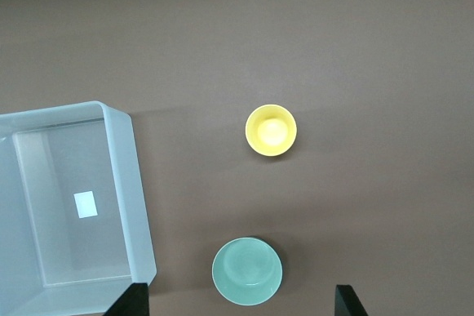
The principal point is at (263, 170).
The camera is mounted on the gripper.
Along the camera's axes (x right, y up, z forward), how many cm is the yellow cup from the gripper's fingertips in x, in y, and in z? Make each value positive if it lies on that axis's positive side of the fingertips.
[2.3, 13.0, 36.5]
